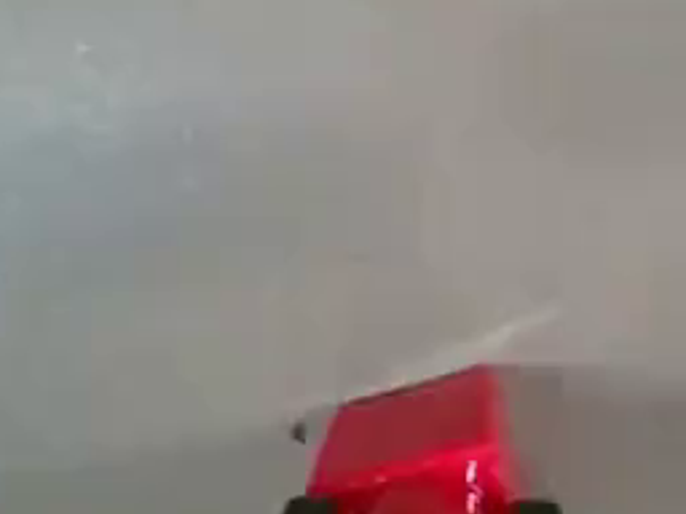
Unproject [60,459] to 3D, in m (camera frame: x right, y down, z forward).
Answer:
(-0.055, 0.039, 0.214)

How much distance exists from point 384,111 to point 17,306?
0.266 ft

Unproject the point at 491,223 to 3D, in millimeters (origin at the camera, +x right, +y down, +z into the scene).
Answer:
(28, -6, 192)

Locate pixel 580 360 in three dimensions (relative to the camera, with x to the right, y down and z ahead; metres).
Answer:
(0.045, 0.019, 0.193)

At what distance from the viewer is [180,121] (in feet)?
0.656

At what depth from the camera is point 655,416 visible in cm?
19.2

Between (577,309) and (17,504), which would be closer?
(577,309)

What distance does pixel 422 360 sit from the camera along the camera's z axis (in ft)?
0.650

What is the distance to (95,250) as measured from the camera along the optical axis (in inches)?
8.13

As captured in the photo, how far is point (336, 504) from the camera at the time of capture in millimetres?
157

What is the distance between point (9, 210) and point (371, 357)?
7.5 cm

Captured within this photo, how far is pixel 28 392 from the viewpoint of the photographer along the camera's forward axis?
0.700 feet

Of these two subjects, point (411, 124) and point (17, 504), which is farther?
point (17, 504)

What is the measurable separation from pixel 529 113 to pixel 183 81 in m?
0.065

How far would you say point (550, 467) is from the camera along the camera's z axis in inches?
7.74

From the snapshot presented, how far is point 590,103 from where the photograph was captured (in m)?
0.185

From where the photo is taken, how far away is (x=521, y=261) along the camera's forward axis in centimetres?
19.2

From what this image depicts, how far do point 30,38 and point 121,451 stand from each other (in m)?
0.081

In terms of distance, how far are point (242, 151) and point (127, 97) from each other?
24 mm

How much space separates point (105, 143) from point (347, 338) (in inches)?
2.31
